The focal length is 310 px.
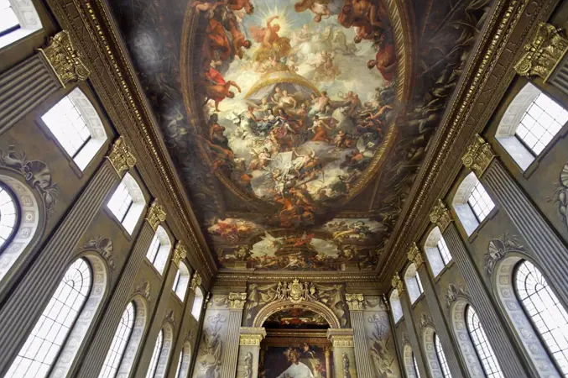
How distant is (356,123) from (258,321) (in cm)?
1249

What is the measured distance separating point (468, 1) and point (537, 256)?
6.83 metres

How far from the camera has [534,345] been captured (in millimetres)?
8100

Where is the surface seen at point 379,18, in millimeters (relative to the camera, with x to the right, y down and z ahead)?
(2812, -4993, 9121)

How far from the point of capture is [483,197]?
34.1 ft

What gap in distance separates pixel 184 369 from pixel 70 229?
11.2m

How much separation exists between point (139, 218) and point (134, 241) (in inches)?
35.6

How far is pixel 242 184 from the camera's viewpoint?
566 inches

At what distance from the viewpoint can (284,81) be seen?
10946mm

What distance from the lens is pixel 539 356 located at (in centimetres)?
792

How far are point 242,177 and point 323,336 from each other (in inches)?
634

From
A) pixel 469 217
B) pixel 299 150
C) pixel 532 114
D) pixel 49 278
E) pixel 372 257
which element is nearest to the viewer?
pixel 49 278

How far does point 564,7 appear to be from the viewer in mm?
6820

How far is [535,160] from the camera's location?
778 cm

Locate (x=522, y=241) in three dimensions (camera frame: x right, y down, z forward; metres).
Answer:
(6.28, 1.38, 8.18)

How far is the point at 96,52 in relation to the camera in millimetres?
8445

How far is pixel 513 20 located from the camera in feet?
25.7

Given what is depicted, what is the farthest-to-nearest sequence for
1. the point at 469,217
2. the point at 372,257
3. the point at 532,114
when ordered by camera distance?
the point at 372,257
the point at 469,217
the point at 532,114

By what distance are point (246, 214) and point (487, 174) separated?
35.0 ft

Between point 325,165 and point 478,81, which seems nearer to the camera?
point 478,81

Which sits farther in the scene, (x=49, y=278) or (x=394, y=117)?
(x=394, y=117)

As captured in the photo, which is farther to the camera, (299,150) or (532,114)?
(299,150)

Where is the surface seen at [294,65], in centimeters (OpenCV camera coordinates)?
(37, -419, 1051)
